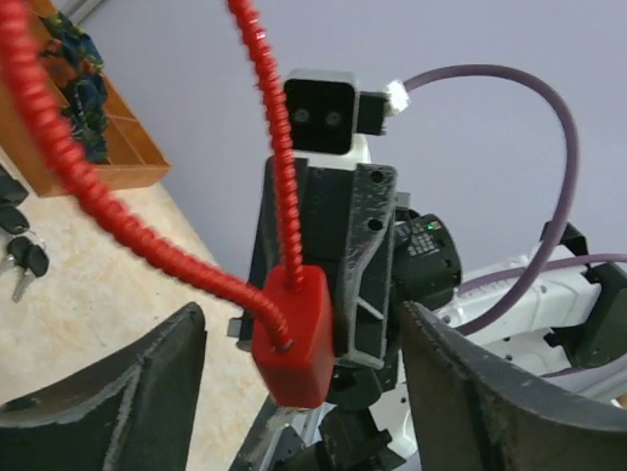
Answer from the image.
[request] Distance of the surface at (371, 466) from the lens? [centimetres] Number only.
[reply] 47.3
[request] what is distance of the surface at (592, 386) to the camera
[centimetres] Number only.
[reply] 77.4
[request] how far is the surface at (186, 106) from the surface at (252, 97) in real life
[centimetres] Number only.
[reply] 11.9
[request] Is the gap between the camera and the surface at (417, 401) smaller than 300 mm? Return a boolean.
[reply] true
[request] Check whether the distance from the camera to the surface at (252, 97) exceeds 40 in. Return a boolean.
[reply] false
